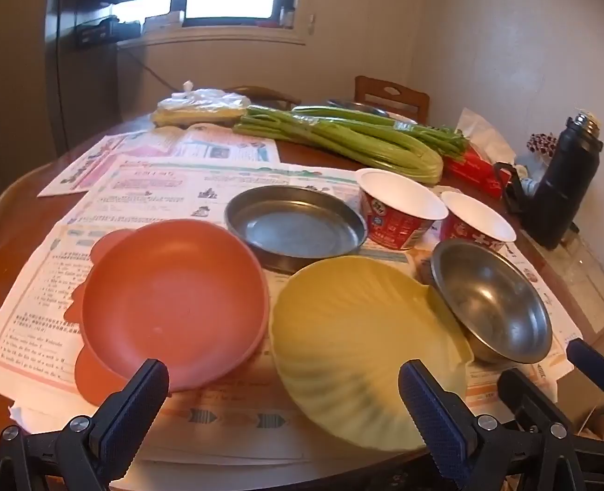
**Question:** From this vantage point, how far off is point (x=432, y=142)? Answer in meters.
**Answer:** 0.500

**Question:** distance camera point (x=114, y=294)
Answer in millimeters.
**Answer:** 180

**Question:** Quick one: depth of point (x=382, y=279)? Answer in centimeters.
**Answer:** 22.9

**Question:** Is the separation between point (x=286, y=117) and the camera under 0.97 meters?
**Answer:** Yes

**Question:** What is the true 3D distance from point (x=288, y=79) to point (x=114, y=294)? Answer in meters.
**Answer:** 1.432

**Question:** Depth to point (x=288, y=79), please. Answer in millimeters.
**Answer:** 1299

